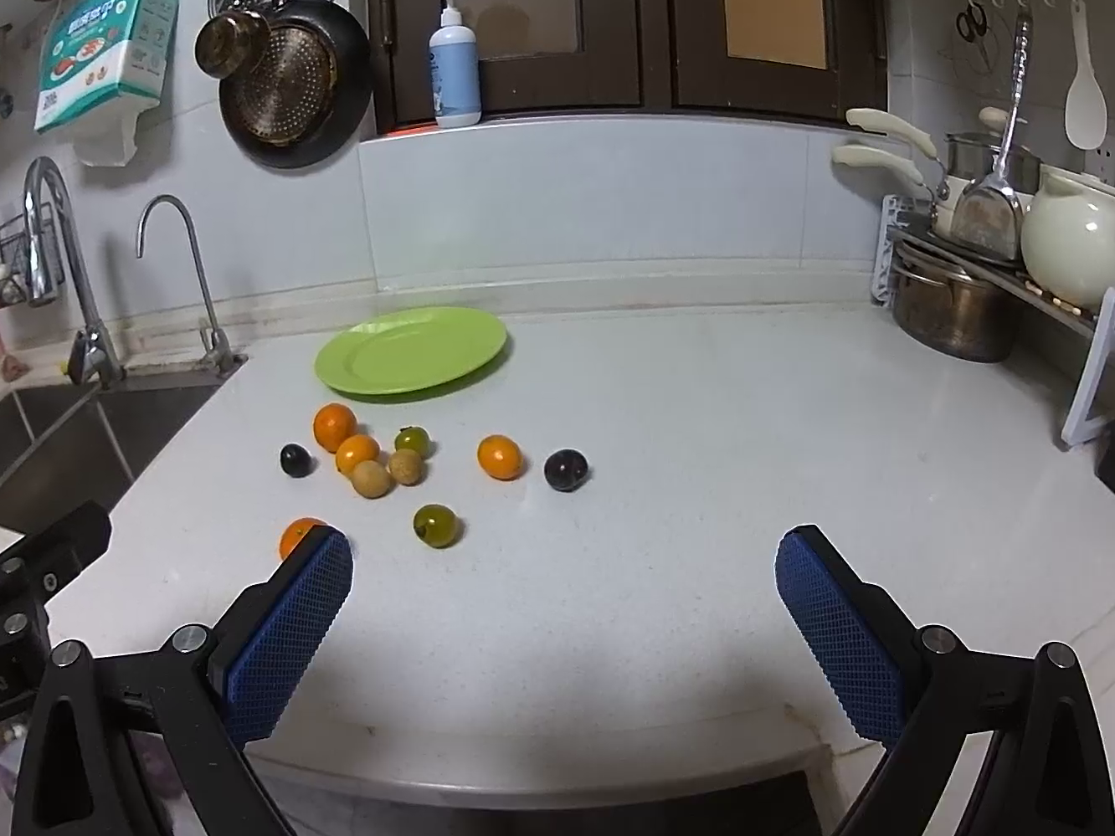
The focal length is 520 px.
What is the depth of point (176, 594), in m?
0.258
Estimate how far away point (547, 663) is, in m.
0.237
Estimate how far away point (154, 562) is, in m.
0.280
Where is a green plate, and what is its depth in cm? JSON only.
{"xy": [414, 348], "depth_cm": 58.5}
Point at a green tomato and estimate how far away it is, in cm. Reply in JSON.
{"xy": [414, 439], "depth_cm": 39.0}
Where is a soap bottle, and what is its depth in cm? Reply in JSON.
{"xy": [456, 95], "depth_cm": 56.0}
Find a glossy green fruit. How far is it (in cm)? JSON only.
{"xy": [433, 522], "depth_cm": 30.8}
